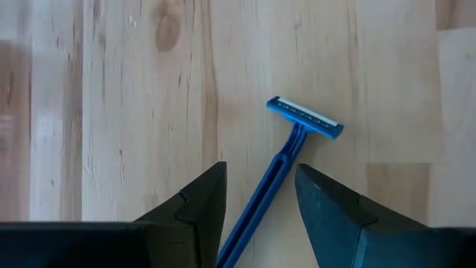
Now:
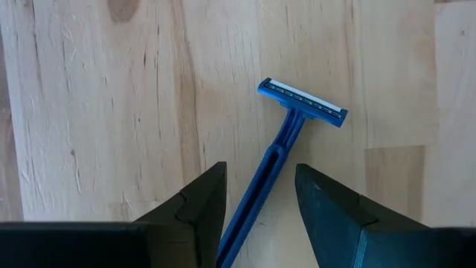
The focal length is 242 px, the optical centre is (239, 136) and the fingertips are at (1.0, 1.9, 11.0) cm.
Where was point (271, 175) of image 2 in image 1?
[275, 179]
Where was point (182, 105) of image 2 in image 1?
[206, 117]
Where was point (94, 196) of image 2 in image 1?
[133, 188]
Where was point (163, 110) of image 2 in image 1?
[190, 121]
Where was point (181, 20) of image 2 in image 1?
[209, 49]
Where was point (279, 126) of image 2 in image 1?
[285, 137]
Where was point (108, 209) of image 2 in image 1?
[143, 200]
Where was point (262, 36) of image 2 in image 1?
[274, 61]
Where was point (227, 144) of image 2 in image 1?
[241, 151]
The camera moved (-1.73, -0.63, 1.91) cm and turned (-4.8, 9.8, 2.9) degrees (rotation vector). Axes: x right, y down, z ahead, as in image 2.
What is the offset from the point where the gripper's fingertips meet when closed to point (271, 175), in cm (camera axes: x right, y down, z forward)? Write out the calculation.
In image 1: (275, 179)
Lens distortion: small
Without the rotation = (275, 179) rotated by (4.8, -9.8, -2.9) degrees = (235, 157)
Shift in x = 235 - 271 = -36 px
Pixels from centre = 235 - 239 = -4 px
Depth = (focal length * move right - pixels from centre * move ahead) / shift = (242 * (-1.73) - (-4) * 1.91) / (-36) = (-418.66 - (-7.64)) / (-36) = -411.02 / (-36) = 11.4 cm
Right of the camera = (x - centre x) * depth / focal length = (271 - 239) * 11.4 / 242 = 1.5 cm
Down from the camera = (y - centre y) * depth / focal length = (175 - 136) * 11.4 / 242 = 1.8 cm
Offset = (right, down, depth) - fingertips = (1.5, 1.8, 11.4) - (1.0, 1.9, 11.0) = (0.5, -0.1, 0.4) cm
Between the fingers? yes
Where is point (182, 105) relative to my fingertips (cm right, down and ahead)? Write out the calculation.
In image 1: (206, 117)
Lens distortion: small
Without the rotation = (206, 117) rotated by (4.8, -9.8, -2.9) degrees = (160, 98)
Shift in x = 160 - 182 = -22 px
Pixels from centre = 160 - 239 = -79 px
Depth = (focal length * move right - pixels from centre * move ahead) / shift = (242 * (-1.73) - (-79) * 1.91) / (-22) = (-418.66 - (-150.89)) / (-22) = -267.77 / (-22) = 12.2 cm
Right of the camera = (x - centre x) * depth / focal length = (182 - 239) * 12.2 / 242 = -2.9 cm
Down from the camera = (y - centre y) * depth / focal length = (105 - 136) * 12.2 / 242 = -1.6 cm
Offset = (right, down, depth) - fingertips = (-2.9, -1.6, 12.2) - (1.0, 1.9, 11.0) = (-3.9, -3.5, 1.2) cm
Between the fingers? no
